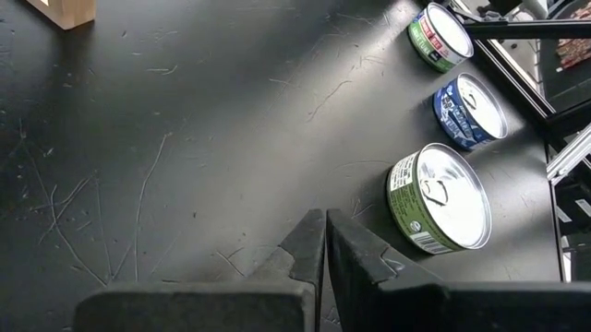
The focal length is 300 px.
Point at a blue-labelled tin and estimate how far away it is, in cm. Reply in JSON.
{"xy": [466, 107], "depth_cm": 30.7}
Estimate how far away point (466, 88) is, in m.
0.331
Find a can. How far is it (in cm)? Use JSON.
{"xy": [438, 201], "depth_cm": 21.7}
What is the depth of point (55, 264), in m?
0.117
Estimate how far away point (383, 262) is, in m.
0.066
